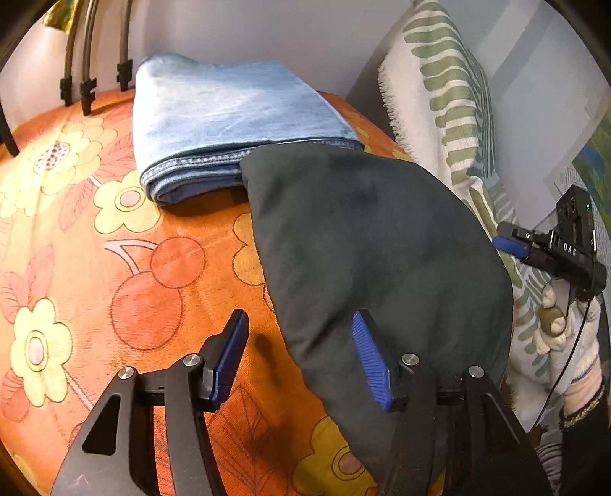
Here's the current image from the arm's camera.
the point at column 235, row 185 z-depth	172 mm
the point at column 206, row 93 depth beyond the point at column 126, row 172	50 mm
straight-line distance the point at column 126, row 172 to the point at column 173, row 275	114 mm
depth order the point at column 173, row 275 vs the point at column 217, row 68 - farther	The point at column 217, row 68
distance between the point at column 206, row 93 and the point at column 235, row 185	141 mm
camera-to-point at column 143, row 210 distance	144 mm
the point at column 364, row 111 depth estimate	519 mm
